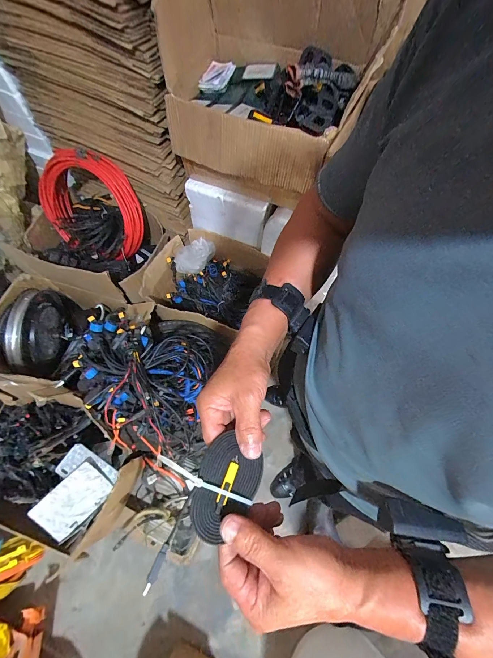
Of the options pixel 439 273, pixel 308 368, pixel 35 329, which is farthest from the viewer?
pixel 35 329

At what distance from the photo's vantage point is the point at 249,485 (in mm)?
278

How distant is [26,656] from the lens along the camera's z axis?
83.0 cm

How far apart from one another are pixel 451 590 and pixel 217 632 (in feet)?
3.87

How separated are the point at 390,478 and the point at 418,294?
17.5cm

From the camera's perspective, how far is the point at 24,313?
90.2cm

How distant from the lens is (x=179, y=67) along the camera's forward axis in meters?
0.77

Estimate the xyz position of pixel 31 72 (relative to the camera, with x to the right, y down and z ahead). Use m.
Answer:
(-0.617, -0.737, 0.828)

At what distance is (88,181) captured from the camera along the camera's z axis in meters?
1.13

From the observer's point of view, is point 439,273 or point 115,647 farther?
point 115,647

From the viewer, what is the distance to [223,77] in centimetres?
82.9

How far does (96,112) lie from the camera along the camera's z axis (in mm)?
835

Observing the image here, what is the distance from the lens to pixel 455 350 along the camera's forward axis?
178mm

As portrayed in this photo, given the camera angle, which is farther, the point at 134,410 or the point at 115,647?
the point at 115,647

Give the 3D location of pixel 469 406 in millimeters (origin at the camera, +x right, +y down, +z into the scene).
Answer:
(134, 47, 174)

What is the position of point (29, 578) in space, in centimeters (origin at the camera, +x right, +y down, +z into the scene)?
(-77.0, 88.4, 102.2)

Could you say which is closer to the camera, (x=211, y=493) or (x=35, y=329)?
(x=211, y=493)

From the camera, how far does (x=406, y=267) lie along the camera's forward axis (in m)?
0.19

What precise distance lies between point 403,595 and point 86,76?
1172mm

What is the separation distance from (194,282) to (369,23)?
86.1cm

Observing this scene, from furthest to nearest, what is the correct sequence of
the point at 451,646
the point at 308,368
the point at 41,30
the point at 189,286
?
the point at 189,286 → the point at 41,30 → the point at 308,368 → the point at 451,646

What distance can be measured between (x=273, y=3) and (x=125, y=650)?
2015 millimetres

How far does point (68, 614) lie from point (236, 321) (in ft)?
3.87
